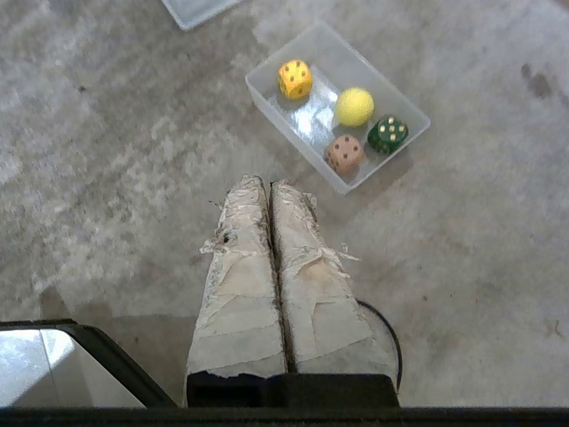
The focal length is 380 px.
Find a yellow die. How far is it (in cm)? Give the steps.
Location: (295, 79)
Opposite edges: (295, 59), (295, 100)
Apparent size = 100 - 59 = 41 px
Actual size ≈ 7.2 cm
Distance from the camera = focal length · actual size / apparent size = 380 · 7.2 / 41 = 66.7 cm
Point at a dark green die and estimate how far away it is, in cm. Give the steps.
Location: (388, 134)
Opposite edges: (376, 150), (399, 119)
Apparent size = √((399 - 376)² + (150 - 119)²) = 39 px
Actual size ≈ 6.2 cm
Distance from the camera = focal length · actual size / apparent size = 380 · 6.2 / 39 = 60.4 cm
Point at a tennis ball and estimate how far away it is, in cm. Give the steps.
Location: (354, 107)
Opposite edges: (351, 127), (358, 87)
Apparent size = √((358 - 351)² + (127 - 87)²) = 41 px
Actual size ≈ 6.7 cm
Distance from the camera = focal length · actual size / apparent size = 380 · 6.7 / 41 = 62.1 cm
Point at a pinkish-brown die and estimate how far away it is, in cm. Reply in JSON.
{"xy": [344, 154], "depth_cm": 63.1}
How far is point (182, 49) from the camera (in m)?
0.767
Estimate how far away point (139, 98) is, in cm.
74.9
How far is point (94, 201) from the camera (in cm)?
70.8
